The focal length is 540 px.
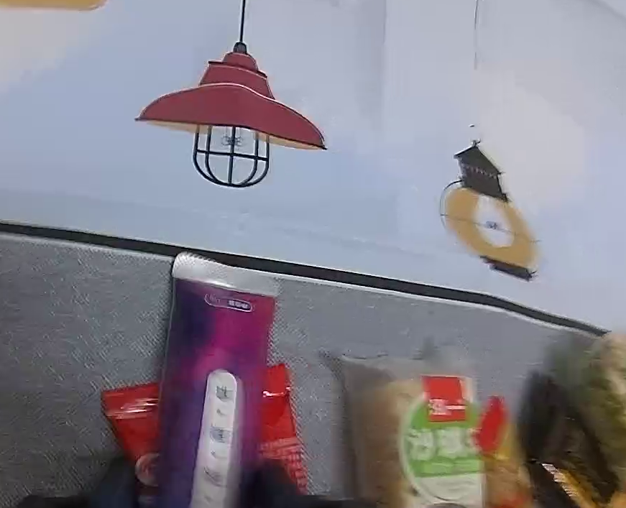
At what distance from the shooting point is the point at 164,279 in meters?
0.170

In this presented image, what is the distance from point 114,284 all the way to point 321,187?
0.290 ft

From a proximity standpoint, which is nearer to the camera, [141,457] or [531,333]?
[141,457]

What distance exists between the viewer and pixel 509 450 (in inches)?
7.09

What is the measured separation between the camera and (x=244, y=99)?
0.212m

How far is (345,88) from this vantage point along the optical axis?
232 mm

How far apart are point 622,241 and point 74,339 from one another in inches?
11.57

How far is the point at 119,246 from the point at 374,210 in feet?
0.328

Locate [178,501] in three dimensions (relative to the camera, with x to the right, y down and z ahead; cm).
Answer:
(-3.2, 6.2, 12.0)

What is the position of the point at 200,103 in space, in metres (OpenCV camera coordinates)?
(-0.042, -0.061, 0.204)

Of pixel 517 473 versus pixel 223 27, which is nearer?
pixel 517 473

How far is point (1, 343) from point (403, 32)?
0.230m

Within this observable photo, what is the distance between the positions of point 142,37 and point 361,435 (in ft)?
0.589

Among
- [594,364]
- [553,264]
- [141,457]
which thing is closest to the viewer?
[141,457]

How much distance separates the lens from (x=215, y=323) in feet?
0.461

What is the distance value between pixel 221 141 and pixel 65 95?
64 mm

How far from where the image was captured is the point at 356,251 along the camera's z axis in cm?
20.3

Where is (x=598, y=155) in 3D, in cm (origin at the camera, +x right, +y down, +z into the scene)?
(18.0, -6.7, 29.7)

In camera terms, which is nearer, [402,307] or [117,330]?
[117,330]

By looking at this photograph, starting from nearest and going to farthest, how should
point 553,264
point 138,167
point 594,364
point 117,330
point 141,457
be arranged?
point 141,457 < point 117,330 < point 138,167 < point 594,364 < point 553,264

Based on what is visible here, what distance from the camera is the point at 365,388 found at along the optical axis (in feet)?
0.571

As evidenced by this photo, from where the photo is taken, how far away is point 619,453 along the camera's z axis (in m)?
0.199

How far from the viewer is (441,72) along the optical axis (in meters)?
0.260
